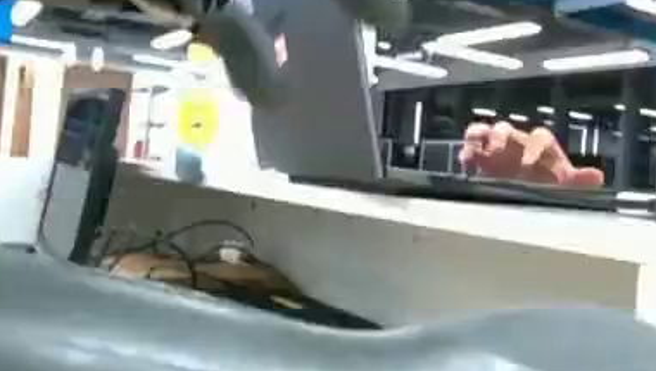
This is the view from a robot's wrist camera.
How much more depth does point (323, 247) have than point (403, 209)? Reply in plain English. Depth-wise, point (323, 247) exceeds point (403, 209) by 40.3 cm.
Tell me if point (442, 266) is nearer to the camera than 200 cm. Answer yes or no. Yes.
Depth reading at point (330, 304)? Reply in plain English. From where the picture was taken, point (330, 304) is about 84.0 cm away.
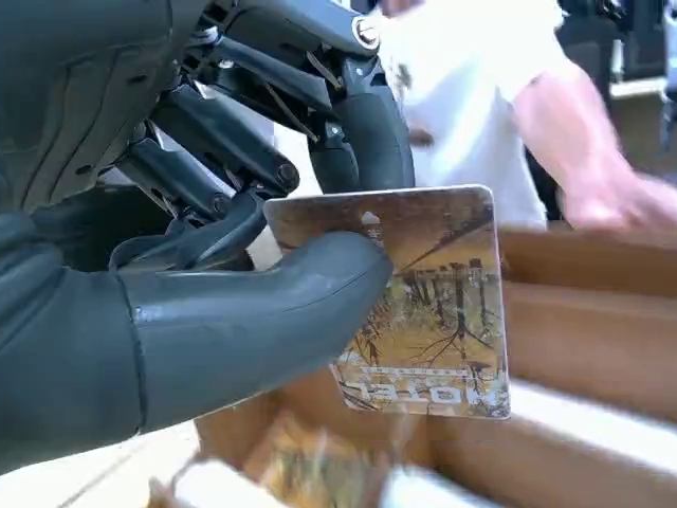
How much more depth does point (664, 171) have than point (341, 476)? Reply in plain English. Depth-wise, point (664, 171) exceeds point (341, 476) by 201.3 cm.
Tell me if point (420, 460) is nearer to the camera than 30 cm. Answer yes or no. Yes.
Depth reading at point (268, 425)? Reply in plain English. From where the picture was taken, point (268, 425) is about 24.6 cm away.
